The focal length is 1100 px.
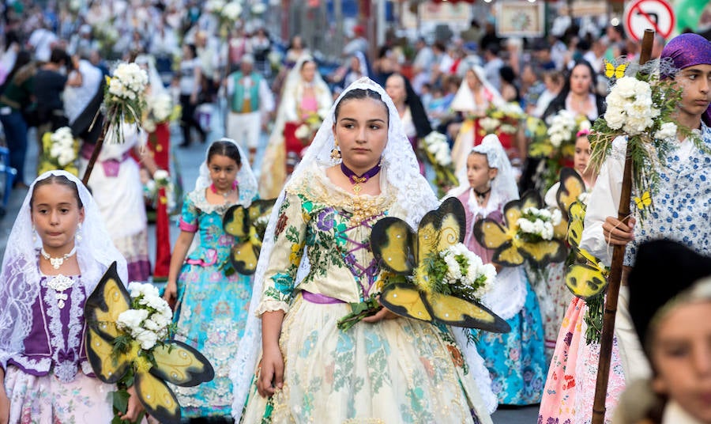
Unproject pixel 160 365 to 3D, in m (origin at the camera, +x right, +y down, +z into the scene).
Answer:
(-0.81, 0.64, 4.60)

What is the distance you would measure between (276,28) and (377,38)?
18953mm

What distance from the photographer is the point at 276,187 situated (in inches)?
571

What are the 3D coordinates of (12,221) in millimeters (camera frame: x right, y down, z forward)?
(-4556, 121, 14633)

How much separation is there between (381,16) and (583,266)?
76.2ft

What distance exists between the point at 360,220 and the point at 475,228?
317 centimetres

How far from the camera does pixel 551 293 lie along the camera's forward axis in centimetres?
784

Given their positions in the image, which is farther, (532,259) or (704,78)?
(532,259)

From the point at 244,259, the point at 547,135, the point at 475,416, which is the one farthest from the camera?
the point at 547,135

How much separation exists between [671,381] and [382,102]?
2.47 metres

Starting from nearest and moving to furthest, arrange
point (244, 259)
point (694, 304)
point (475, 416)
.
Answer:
point (694, 304) → point (475, 416) → point (244, 259)

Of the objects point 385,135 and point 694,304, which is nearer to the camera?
point 694,304

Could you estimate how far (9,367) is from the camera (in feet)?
15.7

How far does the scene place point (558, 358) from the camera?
17.9 feet

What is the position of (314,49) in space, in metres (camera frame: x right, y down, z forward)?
(-1.35, -5.29, 35.94)

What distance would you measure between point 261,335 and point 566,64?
15.3 meters

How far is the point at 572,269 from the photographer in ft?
16.6

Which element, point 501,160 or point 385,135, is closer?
point 385,135

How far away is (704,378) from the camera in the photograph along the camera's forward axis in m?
2.14

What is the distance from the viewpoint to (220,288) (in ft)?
23.8

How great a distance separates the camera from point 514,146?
41.6ft

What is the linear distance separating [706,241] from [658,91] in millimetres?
818

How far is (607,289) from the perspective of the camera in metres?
4.41
